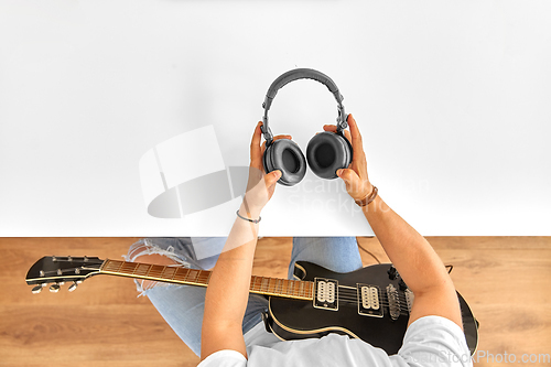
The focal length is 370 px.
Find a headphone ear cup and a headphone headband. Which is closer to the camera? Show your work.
Headphone ear cup: pixel (285, 161), depth: about 71.6 cm
Headphone headband: pixel (295, 77), depth: about 63.5 cm
Compare the depths: 63.5 < 71.6
Closer to the camera: headphone headband
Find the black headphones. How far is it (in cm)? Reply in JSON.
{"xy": [317, 147], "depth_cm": 71.6}
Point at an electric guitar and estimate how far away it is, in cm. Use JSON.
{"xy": [290, 300], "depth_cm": 82.2}
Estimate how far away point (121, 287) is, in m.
1.19
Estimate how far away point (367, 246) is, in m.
1.21
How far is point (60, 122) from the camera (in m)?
0.77
